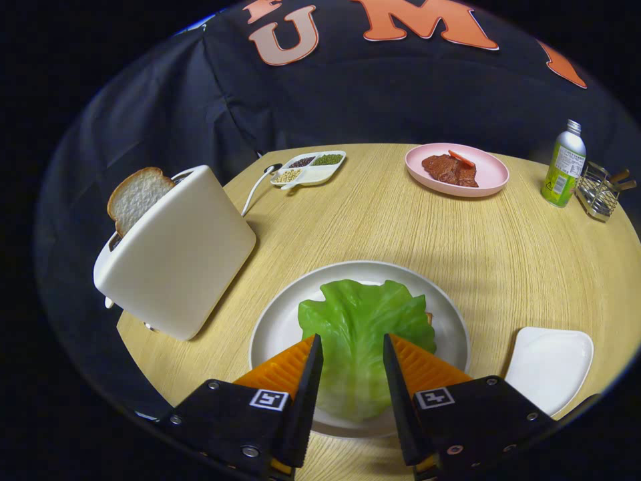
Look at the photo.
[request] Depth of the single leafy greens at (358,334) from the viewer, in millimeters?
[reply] 166
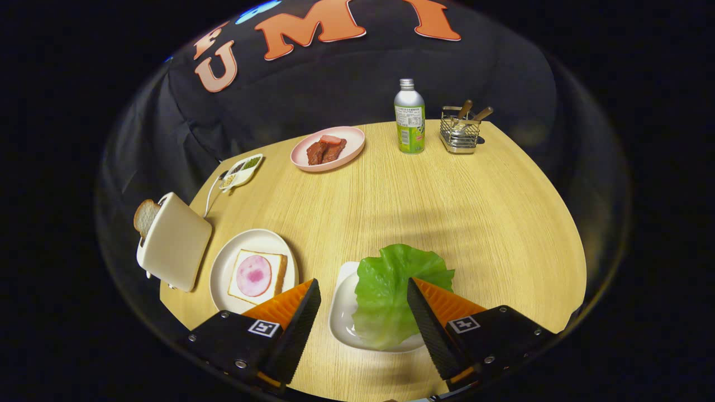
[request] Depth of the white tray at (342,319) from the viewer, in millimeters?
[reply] 202
